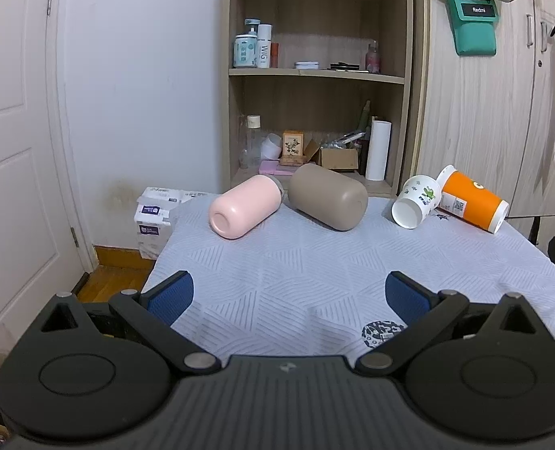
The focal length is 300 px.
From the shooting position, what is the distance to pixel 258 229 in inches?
16.82

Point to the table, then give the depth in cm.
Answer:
(322, 277), 33.5 cm

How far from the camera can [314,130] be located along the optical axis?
1017 mm

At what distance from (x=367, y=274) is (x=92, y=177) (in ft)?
4.366

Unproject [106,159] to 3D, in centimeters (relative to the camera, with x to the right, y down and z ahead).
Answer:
(-76.4, -28.0, 116.8)

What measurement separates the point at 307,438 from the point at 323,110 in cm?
104.7

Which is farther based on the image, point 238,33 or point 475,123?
point 238,33

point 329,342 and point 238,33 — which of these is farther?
point 238,33

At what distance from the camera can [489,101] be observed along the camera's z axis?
2.001 feet

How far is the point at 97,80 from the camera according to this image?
3.288ft

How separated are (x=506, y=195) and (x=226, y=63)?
901 millimetres

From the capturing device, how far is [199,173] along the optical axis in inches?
47.01

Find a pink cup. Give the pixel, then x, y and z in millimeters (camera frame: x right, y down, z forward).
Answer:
[243, 208], at (-44, -21, 391)

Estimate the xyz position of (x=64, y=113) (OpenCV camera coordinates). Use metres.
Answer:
(-0.971, -0.482, 1.042)

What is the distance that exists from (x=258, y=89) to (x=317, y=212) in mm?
700

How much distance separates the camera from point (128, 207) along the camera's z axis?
4.204 feet

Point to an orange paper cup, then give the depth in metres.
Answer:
[471, 200], 0.430 metres

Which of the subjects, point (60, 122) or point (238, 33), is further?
point (60, 122)

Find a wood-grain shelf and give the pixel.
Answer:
(317,71)

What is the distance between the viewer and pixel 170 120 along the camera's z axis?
1.090 metres

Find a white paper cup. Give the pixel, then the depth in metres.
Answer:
(415, 202), 0.412 metres

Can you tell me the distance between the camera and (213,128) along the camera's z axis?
43.33 inches
